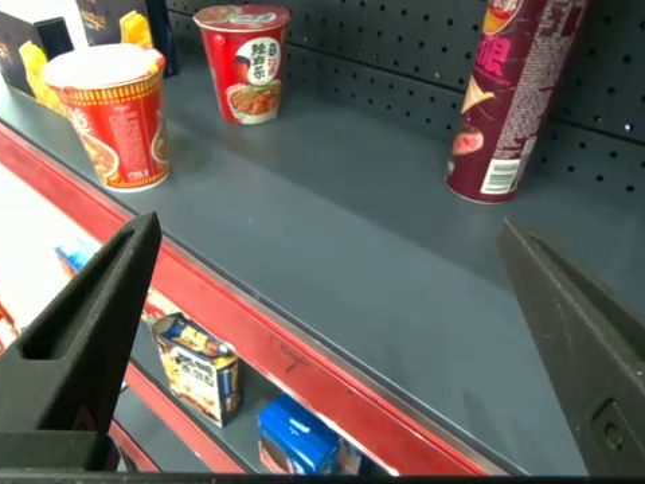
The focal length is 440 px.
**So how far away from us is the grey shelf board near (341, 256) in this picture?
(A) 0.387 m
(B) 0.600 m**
A

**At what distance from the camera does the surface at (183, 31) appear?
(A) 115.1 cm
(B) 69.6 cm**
B

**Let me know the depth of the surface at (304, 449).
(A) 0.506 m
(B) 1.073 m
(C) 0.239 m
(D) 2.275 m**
A

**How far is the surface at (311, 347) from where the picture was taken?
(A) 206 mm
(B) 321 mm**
B

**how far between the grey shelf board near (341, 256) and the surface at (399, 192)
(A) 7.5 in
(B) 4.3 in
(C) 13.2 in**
B

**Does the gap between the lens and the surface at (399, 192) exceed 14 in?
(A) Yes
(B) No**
A

